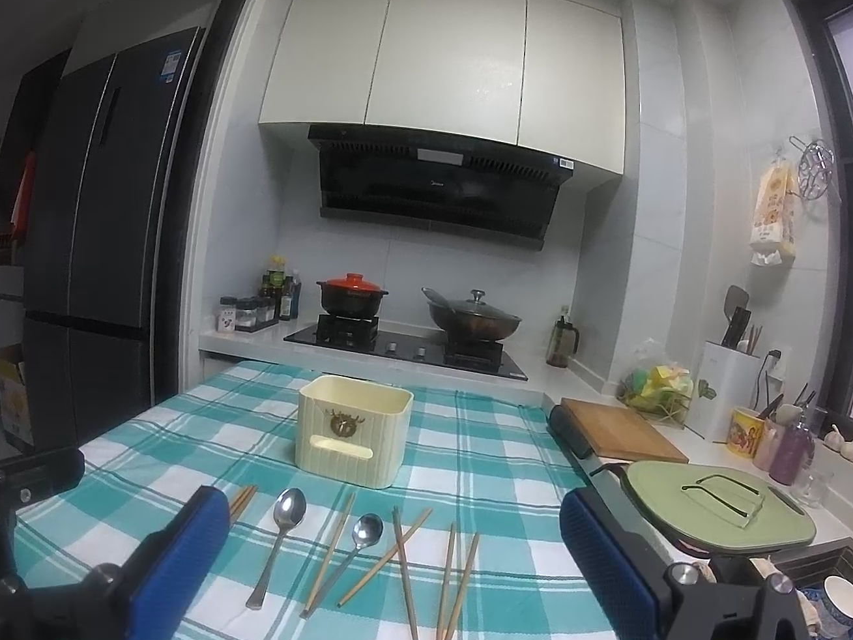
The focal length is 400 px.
Q: Where the small spoon located at column 289, row 508 is the reference, is the chopstick located at column 427, row 511 right or left of it in the photo?
A: Right
Q: Quick one: the black pot located at column 358, row 299 wider than 0.098 m?
A: Yes
Q: Would carrying the small spoon located at column 289, row 508 to the stove located at column 343, row 334 move it farther from the camera or closer to the camera?
A: Farther
